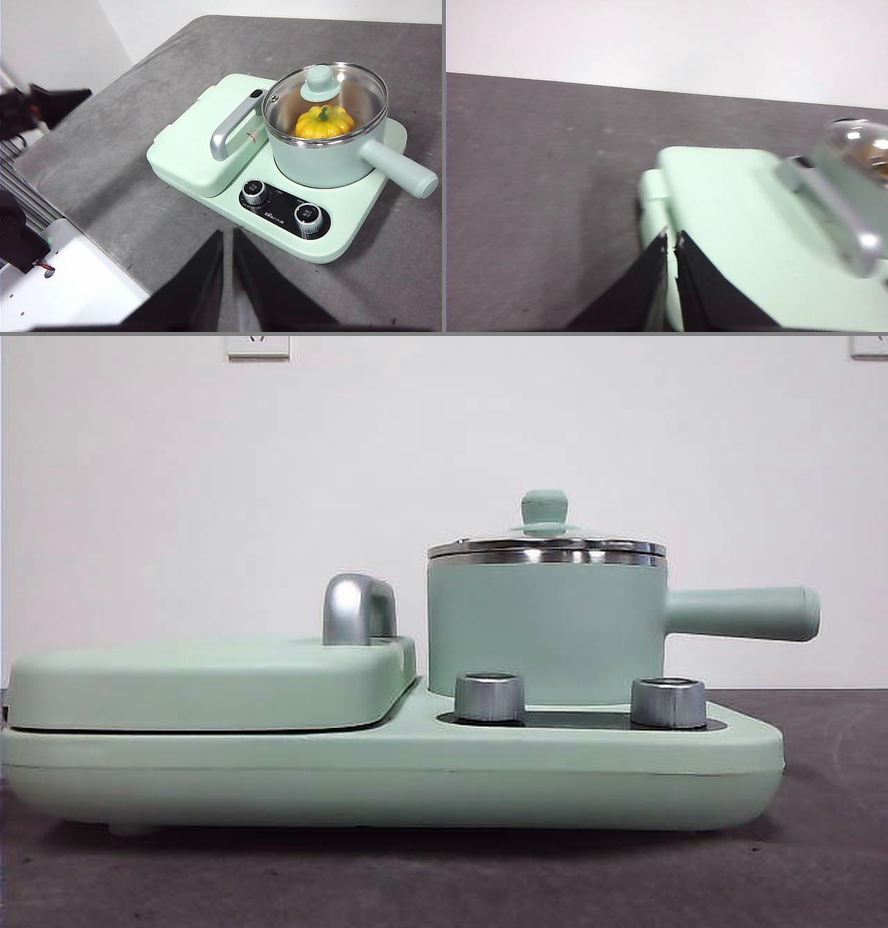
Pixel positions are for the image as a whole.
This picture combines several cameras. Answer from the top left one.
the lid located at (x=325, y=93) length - 15.1 centimeters
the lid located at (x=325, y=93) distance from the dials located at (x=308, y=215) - 14.9 centimeters
